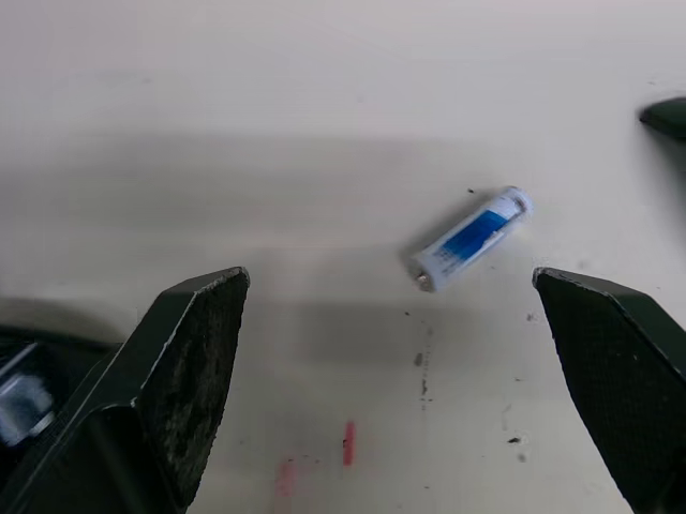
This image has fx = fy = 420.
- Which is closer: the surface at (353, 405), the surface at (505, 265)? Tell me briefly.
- Closer: the surface at (353, 405)
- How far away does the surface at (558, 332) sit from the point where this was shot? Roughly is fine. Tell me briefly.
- Estimated at 9cm.
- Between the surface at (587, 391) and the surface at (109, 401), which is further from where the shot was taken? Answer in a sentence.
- My answer is the surface at (587, 391).
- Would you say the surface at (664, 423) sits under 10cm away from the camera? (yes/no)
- yes
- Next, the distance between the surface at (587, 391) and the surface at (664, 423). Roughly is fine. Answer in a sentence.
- I get 2cm.
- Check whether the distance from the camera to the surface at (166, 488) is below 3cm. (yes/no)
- no
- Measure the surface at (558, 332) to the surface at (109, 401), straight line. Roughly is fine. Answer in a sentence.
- The distance is about 9cm.
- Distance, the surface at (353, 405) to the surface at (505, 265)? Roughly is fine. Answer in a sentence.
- It's about 7cm.
